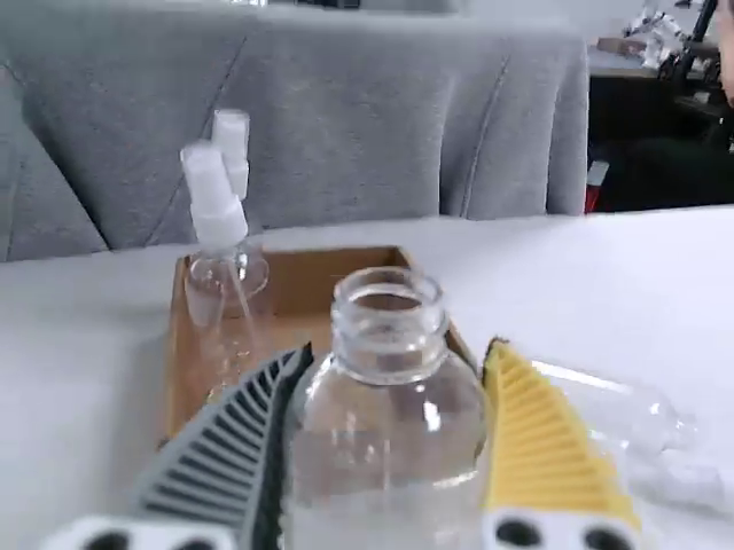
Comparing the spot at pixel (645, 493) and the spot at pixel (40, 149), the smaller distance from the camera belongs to the spot at pixel (645, 493).
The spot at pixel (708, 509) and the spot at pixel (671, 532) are three centimetres apart.
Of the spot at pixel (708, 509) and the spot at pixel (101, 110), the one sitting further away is the spot at pixel (101, 110).
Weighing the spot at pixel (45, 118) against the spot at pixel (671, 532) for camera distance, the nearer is the spot at pixel (671, 532).
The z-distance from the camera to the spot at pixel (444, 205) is fifty-six centimetres.
